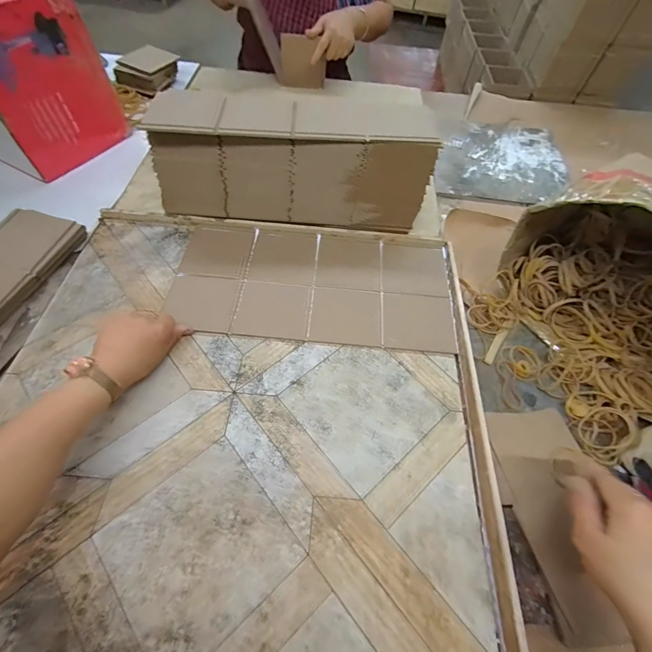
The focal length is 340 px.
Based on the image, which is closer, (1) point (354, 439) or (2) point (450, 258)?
(1) point (354, 439)

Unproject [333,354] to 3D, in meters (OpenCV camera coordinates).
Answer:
(0.011, 0.041, 0.484)

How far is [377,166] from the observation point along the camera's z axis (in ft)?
1.75

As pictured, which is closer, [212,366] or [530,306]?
[212,366]

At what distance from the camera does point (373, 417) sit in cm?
43.9

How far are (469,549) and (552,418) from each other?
194 mm

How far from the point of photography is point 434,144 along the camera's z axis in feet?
1.65

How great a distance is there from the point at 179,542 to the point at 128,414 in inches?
6.47

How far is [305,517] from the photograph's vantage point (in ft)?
1.22

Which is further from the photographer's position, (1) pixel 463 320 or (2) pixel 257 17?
(2) pixel 257 17

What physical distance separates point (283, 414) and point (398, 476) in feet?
0.52

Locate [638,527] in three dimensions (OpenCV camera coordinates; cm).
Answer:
(23.1, 14.9, 25.3)

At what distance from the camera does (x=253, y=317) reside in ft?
1.69

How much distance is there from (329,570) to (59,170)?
0.85m

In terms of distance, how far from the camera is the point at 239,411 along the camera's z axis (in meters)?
0.43

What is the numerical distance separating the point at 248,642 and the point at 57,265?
1.880 feet

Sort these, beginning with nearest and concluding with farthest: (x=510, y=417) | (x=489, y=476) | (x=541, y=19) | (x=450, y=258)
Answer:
(x=489, y=476) < (x=510, y=417) < (x=450, y=258) < (x=541, y=19)

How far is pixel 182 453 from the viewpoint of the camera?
404mm

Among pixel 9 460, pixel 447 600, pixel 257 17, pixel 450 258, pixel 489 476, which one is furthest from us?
pixel 257 17

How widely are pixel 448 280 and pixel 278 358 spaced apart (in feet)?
1.00

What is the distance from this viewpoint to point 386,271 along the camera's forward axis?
1.880ft

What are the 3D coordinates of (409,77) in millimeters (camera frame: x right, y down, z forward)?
(355, -1061, 1459)

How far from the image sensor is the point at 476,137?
0.81m
